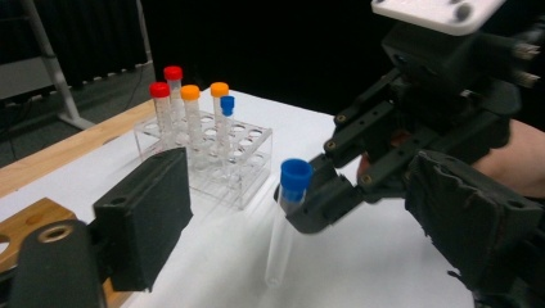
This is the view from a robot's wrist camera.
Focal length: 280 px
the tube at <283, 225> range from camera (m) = 0.17
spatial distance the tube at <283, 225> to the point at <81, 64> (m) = 2.42
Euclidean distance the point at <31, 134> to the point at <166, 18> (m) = 1.01
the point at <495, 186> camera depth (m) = 0.07
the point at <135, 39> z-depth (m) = 2.34
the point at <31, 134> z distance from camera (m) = 1.53
